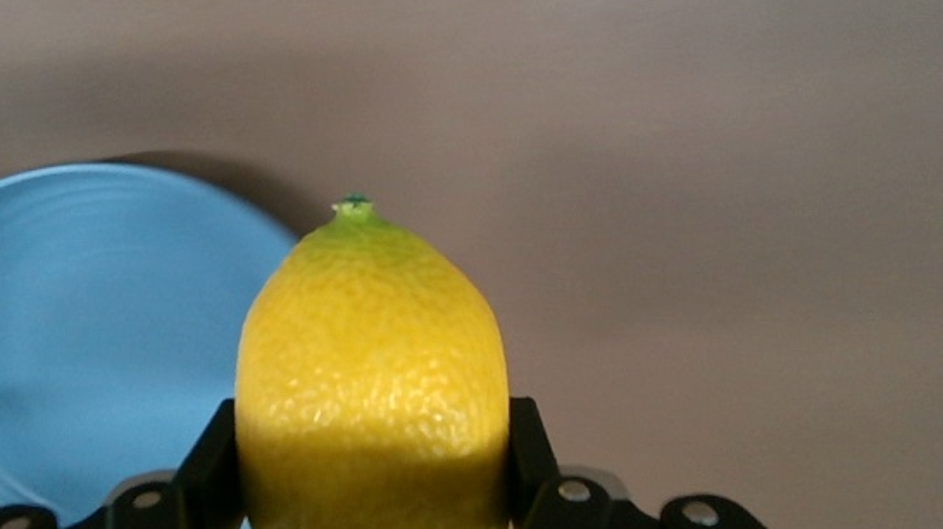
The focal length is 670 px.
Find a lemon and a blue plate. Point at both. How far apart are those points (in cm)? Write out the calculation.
Lemon: at (371, 376), depth ~ 12.7 cm
Blue plate: at (57, 319), depth ~ 26.4 cm
Difference in the image plane ~ 13.7 cm
Depth difference = 26.4 - 12.7 = 13.7 cm
Total distance = sqrt(difference in the image plane**2 + depth difference**2) = sqrt(13.7**2 + 13.7**2) = 19.4 cm
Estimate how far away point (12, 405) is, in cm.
27.0
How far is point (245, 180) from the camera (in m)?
0.264
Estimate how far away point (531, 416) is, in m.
0.144
